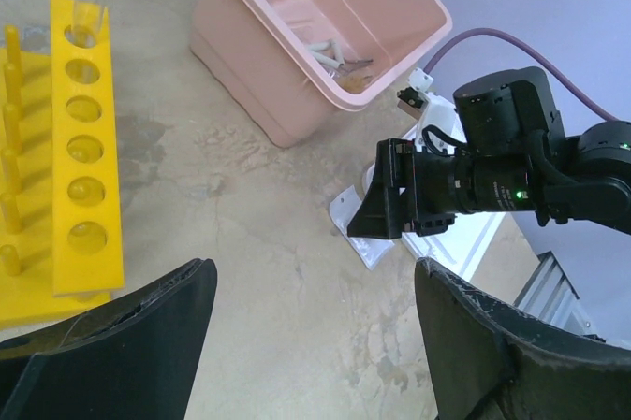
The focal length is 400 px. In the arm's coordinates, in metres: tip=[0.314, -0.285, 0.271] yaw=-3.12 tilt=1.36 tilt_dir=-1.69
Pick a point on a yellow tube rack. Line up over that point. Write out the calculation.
Yellow tube rack: at (56, 272)
Spot straight below the gripper: (162, 349)
Gap right in the image ≈ -0.085 m
Gap up in the image ≈ 0.026 m
Image right, in the arm's axes = (cos(yaw), sin(yaw)) = (cos(-3.12), sin(-3.12)) = (-1.000, -0.022)
Image up, in the arm's axes = (-sin(yaw), cos(yaw)) = (0.022, -1.000)
Move = gap right × image right + gap up × image up = -0.085 × (-1.000, -0.022) + 0.026 × (0.022, -1.000) = (0.086, -0.024) m
Target = tip + move = (0.314, -0.285) + (0.086, -0.024) = (0.400, -0.309) m
Distance to move = √(0.086² + (-0.024)²) = 0.089 m
Already lined up (within 0.02 m)? 0.089 ≥ 0.02, so no
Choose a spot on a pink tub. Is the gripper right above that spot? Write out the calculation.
Pink tub: at (266, 12)
Spot straight below the gripper: (162, 349)
Gap right in the image ≈ 0.004 m
Gap up in the image ≈ 0.255 m
Image right, in the arm's axes = (cos(yaw), sin(yaw)) = (cos(-3.12), sin(-3.12)) = (-1.000, -0.022)
Image up, in the arm's axes = (-sin(yaw), cos(yaw)) = (0.022, -1.000)
Move = gap right × image right + gap up × image up = 0.004 × (-1.000, -0.022) + 0.255 × (0.022, -1.000) = (0.002, -0.255) m
Target = tip + move = (0.314, -0.285) + (0.002, -0.255) = (0.316, -0.540) m
Distance to move = √(0.002² + (-0.255)²) = 0.255 m
Lined up (within 0.02 m)? 0.255 ≥ 0.02, so no
